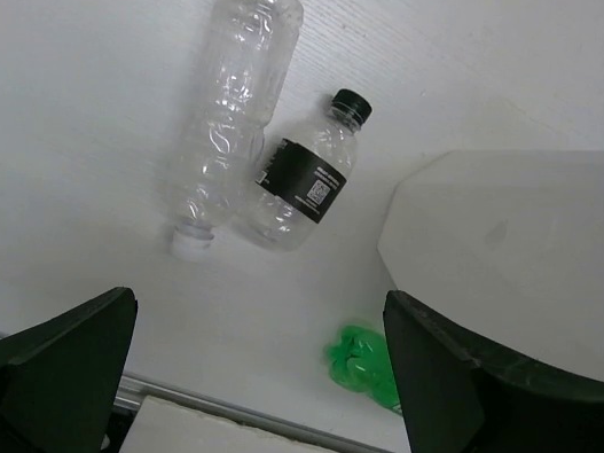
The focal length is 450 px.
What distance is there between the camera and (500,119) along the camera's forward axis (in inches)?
16.93

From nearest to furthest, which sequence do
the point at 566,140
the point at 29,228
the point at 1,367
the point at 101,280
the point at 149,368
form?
the point at 1,367 → the point at 29,228 → the point at 101,280 → the point at 149,368 → the point at 566,140

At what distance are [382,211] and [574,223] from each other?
0.695ft

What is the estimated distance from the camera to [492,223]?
0.931 ft

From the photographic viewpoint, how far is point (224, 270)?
1.348ft

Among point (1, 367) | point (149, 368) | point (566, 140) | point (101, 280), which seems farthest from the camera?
point (566, 140)

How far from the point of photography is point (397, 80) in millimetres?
399

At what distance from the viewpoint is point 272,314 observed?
43.4 centimetres

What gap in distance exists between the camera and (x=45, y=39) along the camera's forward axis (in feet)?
1.084

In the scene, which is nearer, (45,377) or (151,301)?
(45,377)

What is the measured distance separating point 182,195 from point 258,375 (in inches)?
8.01

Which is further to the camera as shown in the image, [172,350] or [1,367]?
[172,350]

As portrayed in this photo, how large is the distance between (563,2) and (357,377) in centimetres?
37.6

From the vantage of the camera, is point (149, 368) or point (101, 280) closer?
point (101, 280)

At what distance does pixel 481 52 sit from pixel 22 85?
0.381 metres

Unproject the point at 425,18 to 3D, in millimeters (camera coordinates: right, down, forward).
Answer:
(103, -173, 390)

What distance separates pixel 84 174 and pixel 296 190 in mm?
177

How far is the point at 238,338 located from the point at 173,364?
0.224 ft

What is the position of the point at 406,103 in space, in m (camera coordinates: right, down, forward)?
(0.091, -0.107, 0.407)

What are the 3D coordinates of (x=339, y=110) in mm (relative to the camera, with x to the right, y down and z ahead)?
(30, -92, 366)

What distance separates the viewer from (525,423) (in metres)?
0.066

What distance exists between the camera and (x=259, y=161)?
1.251 feet

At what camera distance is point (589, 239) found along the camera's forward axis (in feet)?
0.707
